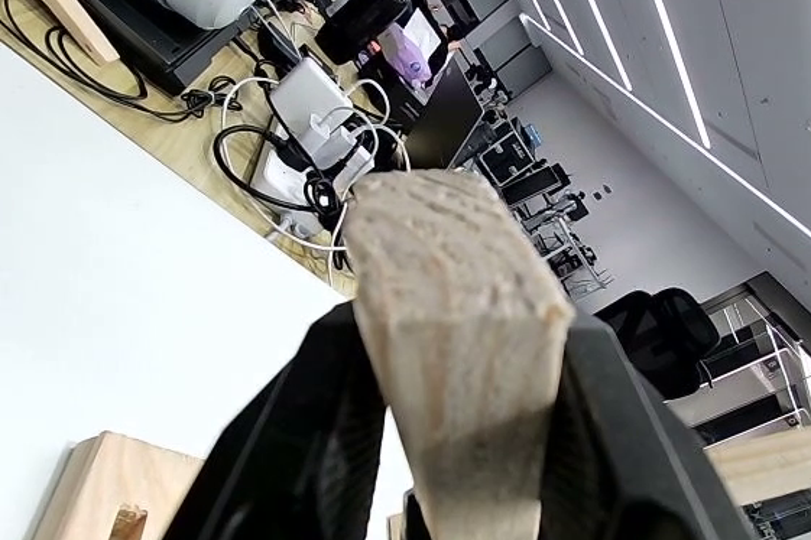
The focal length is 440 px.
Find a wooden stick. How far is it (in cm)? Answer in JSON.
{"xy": [464, 315], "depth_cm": 5.6}
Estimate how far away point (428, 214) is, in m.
0.073
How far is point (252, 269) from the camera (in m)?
0.404
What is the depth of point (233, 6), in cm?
47.6
